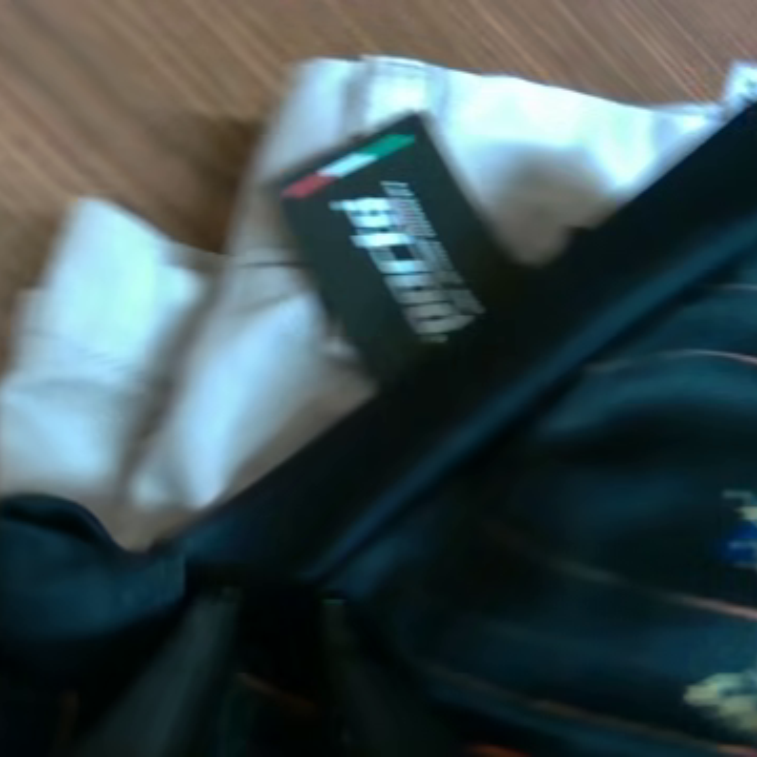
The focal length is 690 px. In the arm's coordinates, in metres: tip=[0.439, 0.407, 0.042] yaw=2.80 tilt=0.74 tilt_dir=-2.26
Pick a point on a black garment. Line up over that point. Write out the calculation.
Black garment: at (707, 295)
Where the gripper would land: (204, 595)
Gap right in the image ~ 0.076 m
Gap up in the image ~ 0.055 m
Image right, in the arm's axes = (cos(yaw), sin(yaw)) = (cos(2.80), sin(2.80)) = (-0.942, 0.335)
Image up, in the arm's axes = (-sin(yaw), cos(yaw)) = (-0.335, -0.942)
Move = gap right * image right + gap up * image up = 0.076 * (-0.942, 0.335) + 0.055 * (-0.335, -0.942) = (-0.090, -0.026) m
New position = tip + move = (0.439, 0.407) + (-0.090, -0.026) = (0.349, 0.381) m
Distance to move = sqrt((-0.090)**2 + (-0.026)**2) = 0.094 m
Lined up before the move (within 0.02 m)? 0.094 >= 0.02, so no
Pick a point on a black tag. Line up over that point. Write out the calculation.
Black tag: at (408, 261)
Where the gripper would land: (204, 595)
Gap right in the image ~ 0.027 m
Gap up in the image ~ 0.061 m
Image right, in the arm's axes = (cos(yaw), sin(yaw)) = (cos(2.80), sin(2.80)) = (-0.942, 0.335)
Image up, in the arm's axes = (-sin(yaw), cos(yaw)) = (-0.335, -0.942)
Move = gap right * image right + gap up * image up = 0.027 * (-0.942, 0.335) + 0.061 * (-0.335, -0.942) = (-0.046, -0.048) m
New position = tip + move = (0.439, 0.407) + (-0.046, -0.048) = (0.393, 0.359) m
Distance to move = sqrt((-0.046)**2 + (-0.048)**2) = 0.066 m
Lined up before the move (within 0.02 m)? 0.066 >= 0.02, so no
